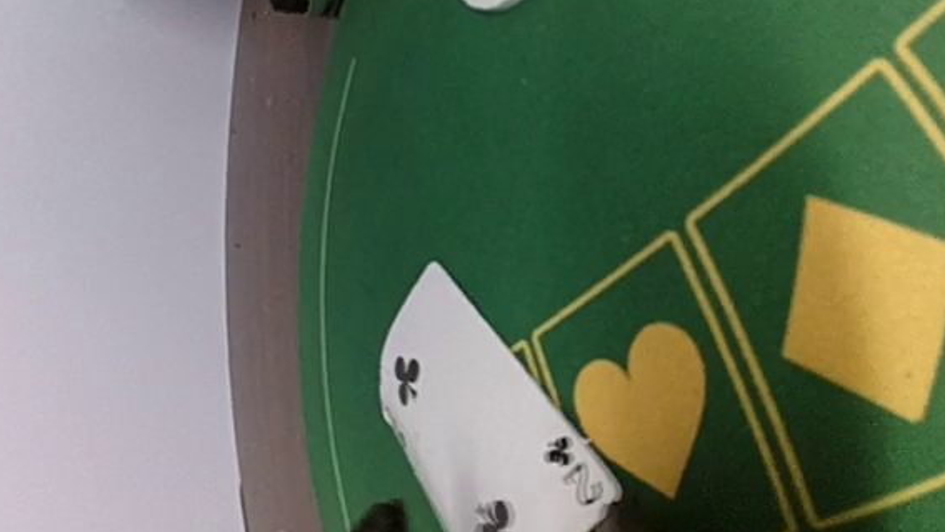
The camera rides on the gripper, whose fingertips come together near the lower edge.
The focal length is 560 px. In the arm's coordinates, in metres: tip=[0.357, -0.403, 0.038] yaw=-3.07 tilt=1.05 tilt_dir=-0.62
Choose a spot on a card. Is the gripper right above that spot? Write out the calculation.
Card: pixel (519, 487)
Where the gripper would land: (577, 509)
Offset right in the image ≈ -0.019 m
Offset up in the image ≈ 0.001 m
Image right, in the arm's axes = (cos(yaw), sin(yaw)) = (cos(-3.07), sin(-3.07)) = (-0.997, -0.072)
Image up, in the arm's axes = (-sin(yaw), cos(yaw)) = (0.072, -0.997)
Move = offset right · image right + offset up · image up = -0.019 · (-0.997, -0.072) + 0.001 · (0.072, -0.997) = (0.019, 0.000) m
Goal = tip + move = (0.357, -0.403) + (0.019, 0.000) = (0.376, -0.403) m
Distance to move = √(0.019² + 0.000²) = 0.019 m
Lined up (within 0.02 m)? 0.019 < 0.02, so yes
